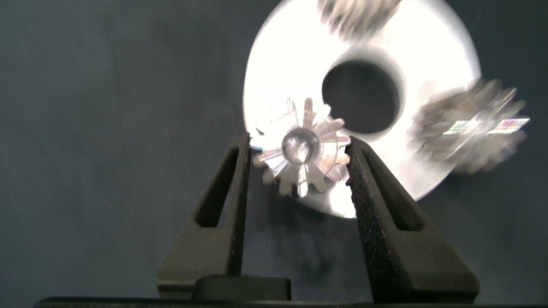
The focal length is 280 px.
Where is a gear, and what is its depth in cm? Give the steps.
Pixel: (300, 142)
Endpoints: (274, 120), (330, 180)
Apparent size = √((330 − 274)² + (180 − 120)²) = 82 px
Physical size ≈ 3.4 cm
Distance = focal length × physical size ÷ apparent size = 280 × 3.4 ÷ 82 = 11.6 cm
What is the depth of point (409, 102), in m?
0.164
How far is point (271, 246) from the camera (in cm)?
16.8
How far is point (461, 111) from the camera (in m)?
0.137
